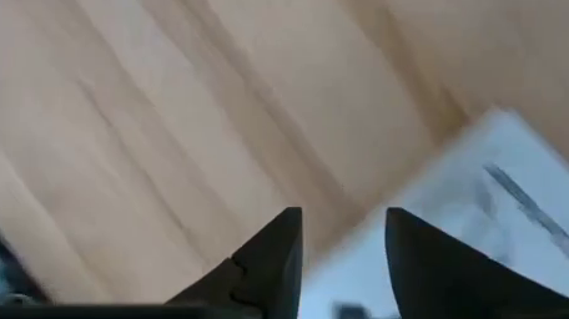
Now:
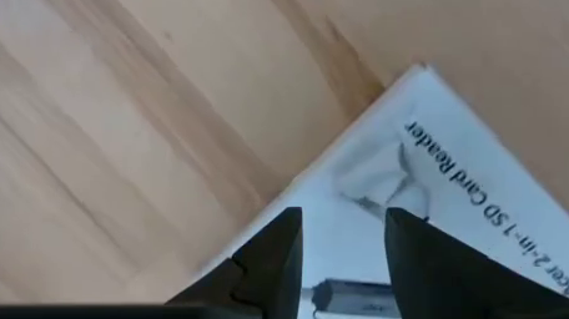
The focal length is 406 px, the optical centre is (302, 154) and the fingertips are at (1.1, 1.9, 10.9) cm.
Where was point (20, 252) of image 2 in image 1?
[119, 257]
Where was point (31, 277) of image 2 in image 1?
[125, 280]
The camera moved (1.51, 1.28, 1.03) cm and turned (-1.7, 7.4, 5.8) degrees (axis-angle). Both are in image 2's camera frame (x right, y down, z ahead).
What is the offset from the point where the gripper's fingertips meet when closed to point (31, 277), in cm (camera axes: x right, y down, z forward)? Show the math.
In image 1: (125, 280)
Lens distortion: small
Without the rotation = (125, 280) rotated by (1.7, -7.4, -5.8) degrees = (75, 296)
Parallax in x = 75 - 31 = 44 px
Pixels from centre = 75 - 302 = -227 px
Depth = (focal length · move right - pixels from centre · move ahead) / parallax = (406 · 1.51 - (-227) · 1.03) / 44 = (613.06 - (-233.81)) / 44 = 846.87 / 44 = 19.2 cm
Right of the camera ≈ -13.0 cm
Down from the camera ≈ 5.9 cm
From the fingertips = (right, down, depth) - fingertips = (-13.0, 5.9, 19.2) - (1.1, 1.9, 10.9) = (-14.1, 4.0, 8.3) cm
Would the fingertips close on that exact spot? no
